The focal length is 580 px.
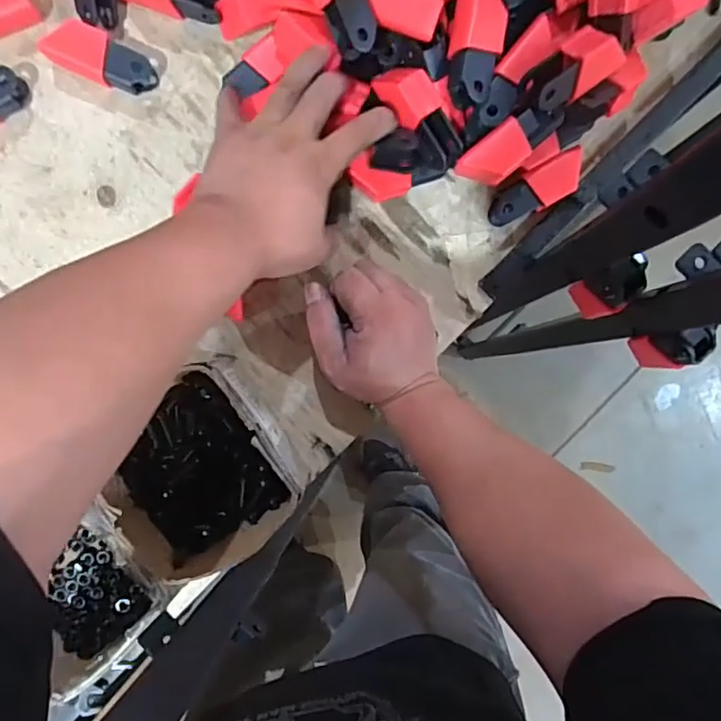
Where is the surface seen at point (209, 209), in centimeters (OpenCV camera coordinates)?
(-9.5, -9.4, 36.7)

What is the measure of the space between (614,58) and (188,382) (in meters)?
0.420

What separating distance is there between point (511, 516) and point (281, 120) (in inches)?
12.38

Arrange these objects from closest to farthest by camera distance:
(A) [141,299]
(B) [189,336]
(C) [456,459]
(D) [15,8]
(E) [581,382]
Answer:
(A) [141,299] → (B) [189,336] → (C) [456,459] → (D) [15,8] → (E) [581,382]

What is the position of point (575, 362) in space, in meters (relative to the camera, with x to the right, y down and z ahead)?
(0.489, 0.008, 1.342)

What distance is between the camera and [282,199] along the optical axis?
401 millimetres

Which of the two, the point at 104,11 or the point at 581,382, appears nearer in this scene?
the point at 104,11

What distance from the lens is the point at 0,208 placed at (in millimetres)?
495

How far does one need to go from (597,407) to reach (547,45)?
1.037 m

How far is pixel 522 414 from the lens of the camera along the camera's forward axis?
138.8cm

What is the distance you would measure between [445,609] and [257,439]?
39.6 centimetres

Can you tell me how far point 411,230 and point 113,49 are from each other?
281mm

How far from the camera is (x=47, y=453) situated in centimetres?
23.2

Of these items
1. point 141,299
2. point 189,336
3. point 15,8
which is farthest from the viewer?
point 15,8

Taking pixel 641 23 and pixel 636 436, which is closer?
pixel 641 23

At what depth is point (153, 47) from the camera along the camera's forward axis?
1.640 ft

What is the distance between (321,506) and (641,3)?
1.077 m

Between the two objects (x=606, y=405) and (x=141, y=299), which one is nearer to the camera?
(x=141, y=299)

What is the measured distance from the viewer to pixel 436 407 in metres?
0.452

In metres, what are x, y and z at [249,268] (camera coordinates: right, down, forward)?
(-0.074, -0.060, 0.381)

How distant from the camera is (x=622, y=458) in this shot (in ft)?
4.469

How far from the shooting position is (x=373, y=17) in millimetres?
447

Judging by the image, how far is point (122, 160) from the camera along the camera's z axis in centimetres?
50.2
